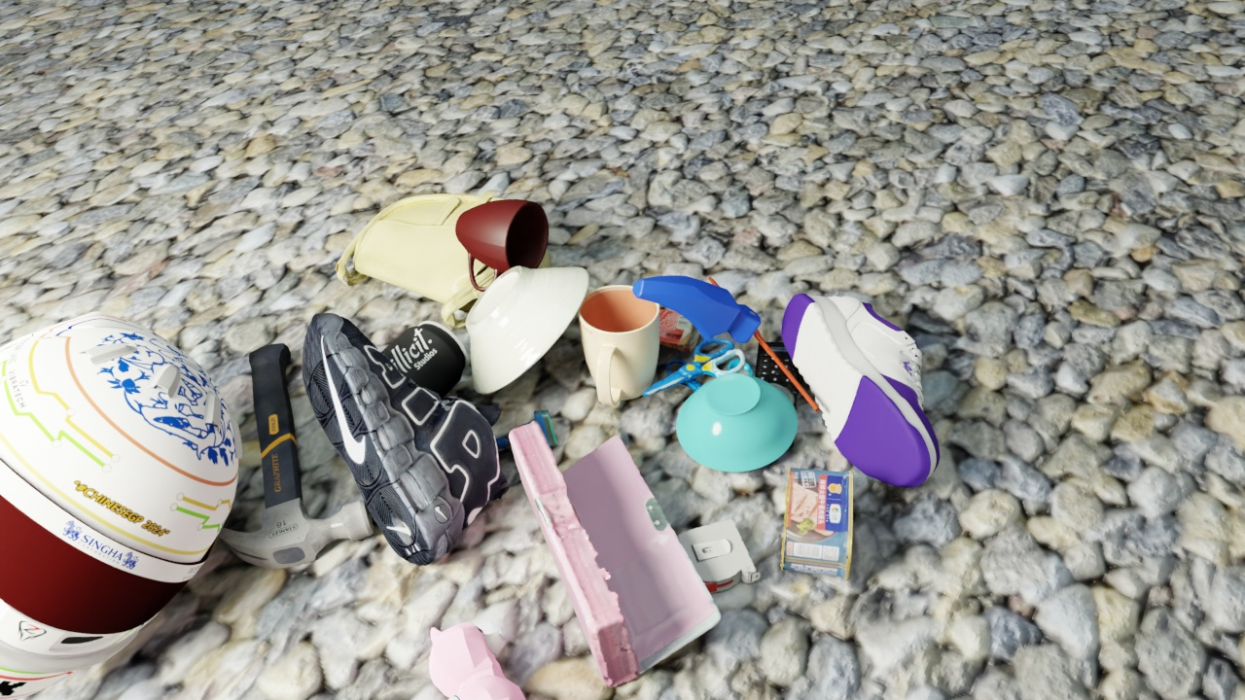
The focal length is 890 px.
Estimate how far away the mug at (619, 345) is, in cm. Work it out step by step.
Edges: (614, 285), (614, 406)
Real span ≈ 12.6 cm
Apparent span = 406 - 285 = 121 px
Distance = focal length · real span / apparent span = 890 · 12.6 / 121 = 92.7 cm
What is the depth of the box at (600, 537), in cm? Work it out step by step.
Edges: (532, 421), (637, 677)
Real span ≈ 24.0 cm
Apparent span = √((637 - 532)² + (677 - 421)²) = 277 px
Distance = focal length · real span / apparent span = 890 · 24.0 / 277 = 77.1 cm
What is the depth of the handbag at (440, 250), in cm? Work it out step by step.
Edges: (339, 257), (548, 264)
Real span ≈ 26.2 cm
Apparent span = √((548 - 339)² + (264 - 257)²) = 209 px
Distance = focal length · real span / apparent span = 890 · 26.2 / 209 = 111.6 cm
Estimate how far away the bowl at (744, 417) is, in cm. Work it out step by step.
Edges: (675, 422), (797, 422)
Real span ≈ 12.1 cm
Apparent span = 797 - 675 = 122 px
Distance = focal length · real span / apparent span = 890 · 12.1 / 122 = 88.3 cm
